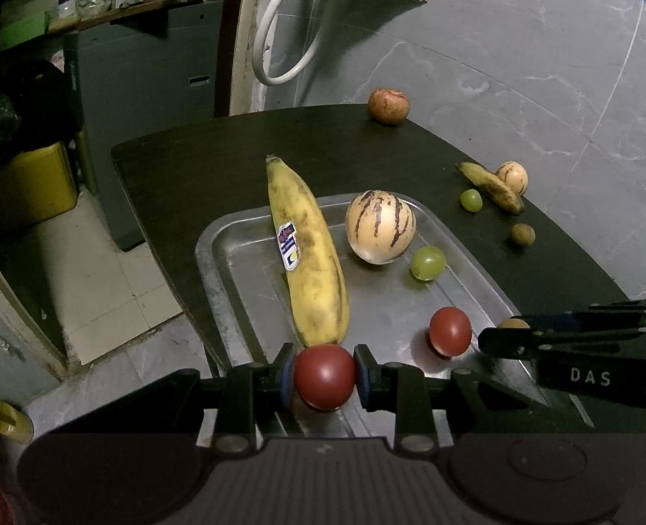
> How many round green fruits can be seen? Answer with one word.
Two
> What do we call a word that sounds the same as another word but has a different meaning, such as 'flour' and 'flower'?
It is called a homophone.
> How much more distant than the spot at 499,492 is the spot at 131,311? Roughly is fine.
About 912 mm.
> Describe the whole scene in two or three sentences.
A dark table with a curved edge stands against a grey tiled wall, and a shiny metal tray holding various fruits sits on it. A black gripper comes in from the bottom of the view, with a round red fruit between its jaws. To the left, there is a tiled floor with a grey cabinet and a yellow object in the shadows.
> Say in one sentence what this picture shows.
A black gripper reaches over a metal tray of fruit on a dark table, with more fruit lying behind the tray.
